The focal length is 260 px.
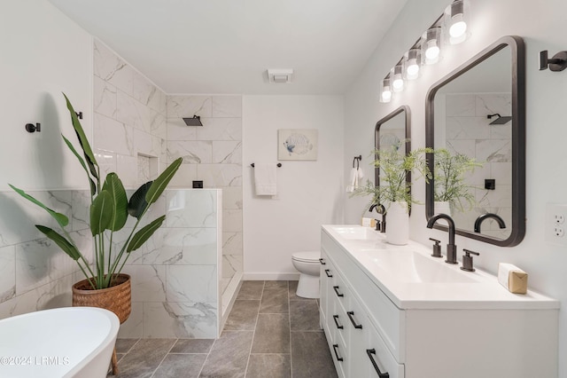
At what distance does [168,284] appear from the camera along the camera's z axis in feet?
6.64

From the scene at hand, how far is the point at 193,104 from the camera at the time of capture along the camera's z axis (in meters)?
3.32

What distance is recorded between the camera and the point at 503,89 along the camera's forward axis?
3.09 ft

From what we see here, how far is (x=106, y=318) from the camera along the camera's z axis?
1.06 meters

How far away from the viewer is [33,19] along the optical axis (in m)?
1.57

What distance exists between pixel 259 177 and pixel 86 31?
2.07 metres

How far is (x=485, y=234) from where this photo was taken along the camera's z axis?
3.38 ft

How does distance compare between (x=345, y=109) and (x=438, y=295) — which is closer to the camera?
(x=438, y=295)

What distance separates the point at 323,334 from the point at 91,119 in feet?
8.33

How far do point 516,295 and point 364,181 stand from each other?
5.93ft

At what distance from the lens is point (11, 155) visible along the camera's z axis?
4.74ft

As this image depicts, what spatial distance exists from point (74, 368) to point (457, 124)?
172cm

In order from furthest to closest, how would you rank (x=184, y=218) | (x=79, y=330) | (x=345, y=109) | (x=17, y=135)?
(x=345, y=109) → (x=184, y=218) → (x=17, y=135) → (x=79, y=330)

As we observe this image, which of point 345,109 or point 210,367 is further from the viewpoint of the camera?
point 345,109

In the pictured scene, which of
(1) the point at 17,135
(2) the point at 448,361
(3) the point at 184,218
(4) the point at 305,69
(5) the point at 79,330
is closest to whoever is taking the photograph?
(2) the point at 448,361

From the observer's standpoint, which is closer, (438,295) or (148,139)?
(438,295)

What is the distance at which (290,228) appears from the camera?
3342 mm

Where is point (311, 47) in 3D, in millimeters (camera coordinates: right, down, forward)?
(239, -1208, 2201)

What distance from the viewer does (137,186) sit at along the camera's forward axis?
8.77ft

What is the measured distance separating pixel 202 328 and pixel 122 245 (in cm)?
91

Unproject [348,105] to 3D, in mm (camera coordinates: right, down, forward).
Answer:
(792, -1018, 3131)

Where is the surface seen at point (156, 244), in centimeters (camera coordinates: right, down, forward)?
(-99, 43, 201)

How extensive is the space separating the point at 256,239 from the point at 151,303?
150 cm
